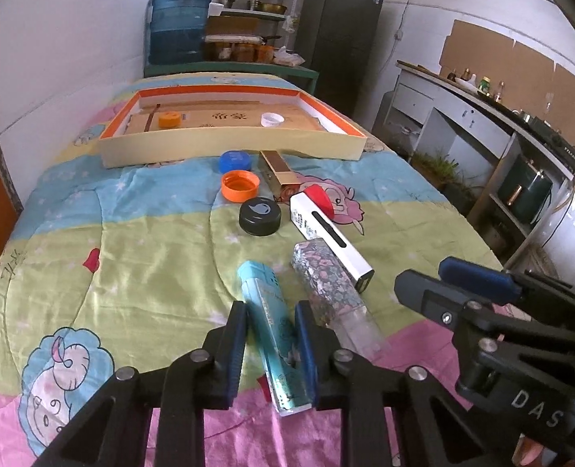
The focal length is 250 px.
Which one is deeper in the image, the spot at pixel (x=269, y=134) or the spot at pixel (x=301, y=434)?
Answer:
The spot at pixel (x=269, y=134) sits farther back.
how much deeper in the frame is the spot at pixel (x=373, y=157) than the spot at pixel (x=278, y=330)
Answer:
Something like 21.7cm.
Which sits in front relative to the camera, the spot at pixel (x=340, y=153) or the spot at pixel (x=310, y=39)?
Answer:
It looks like the spot at pixel (x=340, y=153) is nearer.
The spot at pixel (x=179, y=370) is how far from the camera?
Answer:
6.3cm.
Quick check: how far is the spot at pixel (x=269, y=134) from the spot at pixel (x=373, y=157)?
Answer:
They're about 16.5cm apart.
